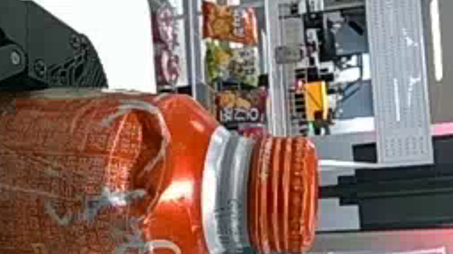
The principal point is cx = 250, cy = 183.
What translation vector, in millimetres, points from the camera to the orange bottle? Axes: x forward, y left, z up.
[118, 47, -1]

